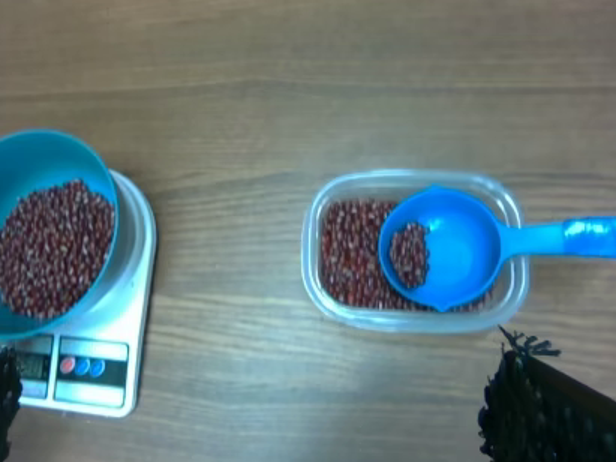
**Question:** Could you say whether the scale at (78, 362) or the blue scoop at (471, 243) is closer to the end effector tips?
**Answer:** blue scoop

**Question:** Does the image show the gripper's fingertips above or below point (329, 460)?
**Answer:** Above.

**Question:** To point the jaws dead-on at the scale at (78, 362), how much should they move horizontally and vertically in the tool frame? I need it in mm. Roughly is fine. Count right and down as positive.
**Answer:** [-162, 241]

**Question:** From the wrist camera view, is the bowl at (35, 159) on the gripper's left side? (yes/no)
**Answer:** Yes.

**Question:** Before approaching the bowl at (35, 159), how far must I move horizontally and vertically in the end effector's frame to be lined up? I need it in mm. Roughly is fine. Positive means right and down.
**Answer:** [-203, 79]

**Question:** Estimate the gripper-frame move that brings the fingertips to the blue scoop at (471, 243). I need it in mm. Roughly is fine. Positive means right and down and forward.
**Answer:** [162, 118, 256]

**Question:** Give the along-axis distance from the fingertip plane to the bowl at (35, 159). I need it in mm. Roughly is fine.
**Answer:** 335

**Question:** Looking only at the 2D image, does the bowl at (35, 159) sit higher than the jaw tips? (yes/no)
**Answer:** Yes.

